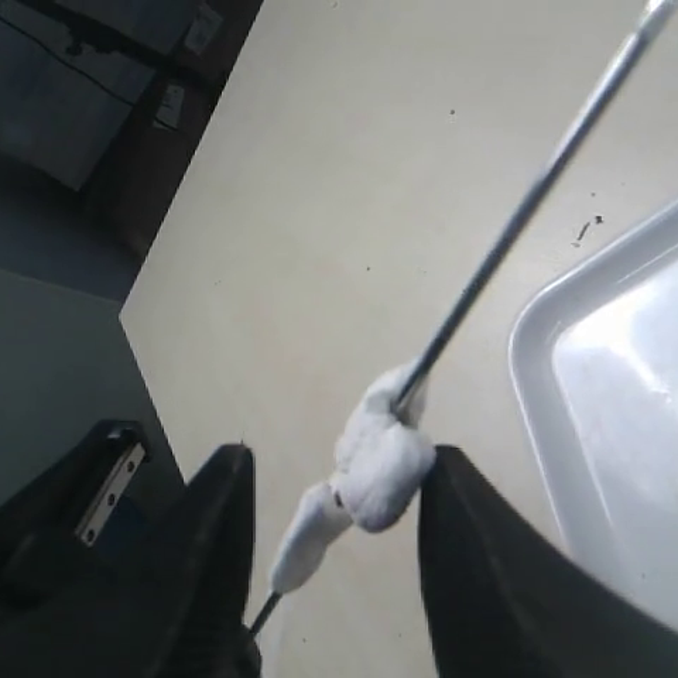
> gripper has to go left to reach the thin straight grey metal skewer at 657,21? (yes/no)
no
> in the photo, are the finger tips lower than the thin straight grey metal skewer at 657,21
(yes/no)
Yes.
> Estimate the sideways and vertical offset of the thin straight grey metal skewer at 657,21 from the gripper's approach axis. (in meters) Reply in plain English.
The sideways and vertical offset from the gripper's axis to the thin straight grey metal skewer at 657,21 is 0.14 m to the right and 0.08 m up.
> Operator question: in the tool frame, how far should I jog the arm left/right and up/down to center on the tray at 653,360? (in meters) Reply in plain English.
The alignment correction needed for the tray at 653,360 in the gripper's frame is 0.12 m to the right and 0.04 m down.
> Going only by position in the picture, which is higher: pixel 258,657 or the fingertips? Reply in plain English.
In the picture, the fingertips appear higher than pixel 258,657.
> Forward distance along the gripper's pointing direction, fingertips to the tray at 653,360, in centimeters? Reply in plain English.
Projected onto the approach axis, the distance from the fingertips to the tray at 653,360 comes to 13 cm.
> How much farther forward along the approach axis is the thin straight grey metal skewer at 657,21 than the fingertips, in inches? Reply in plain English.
Moving straight along its axis, the tool tip reaches the level of the thin straight grey metal skewer at 657,21 after 9 in.
